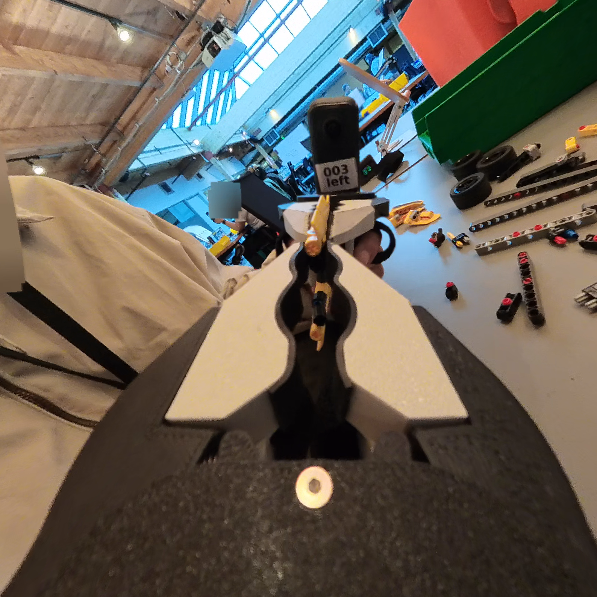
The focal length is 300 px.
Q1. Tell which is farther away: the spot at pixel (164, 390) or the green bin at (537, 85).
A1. the green bin at (537, 85)

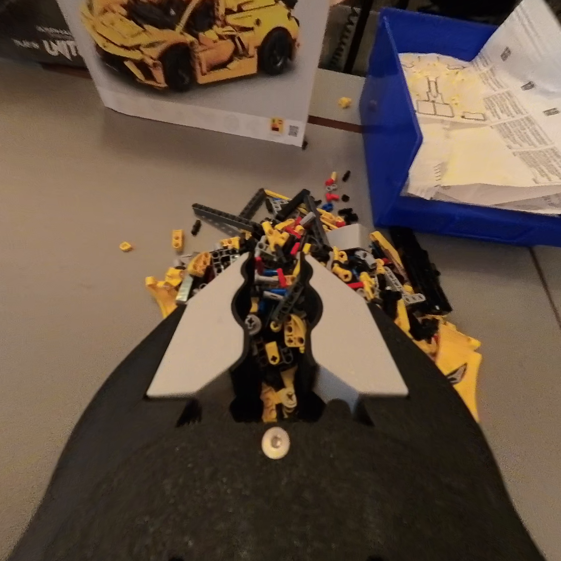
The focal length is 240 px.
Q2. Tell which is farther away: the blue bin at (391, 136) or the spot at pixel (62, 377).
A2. the blue bin at (391, 136)

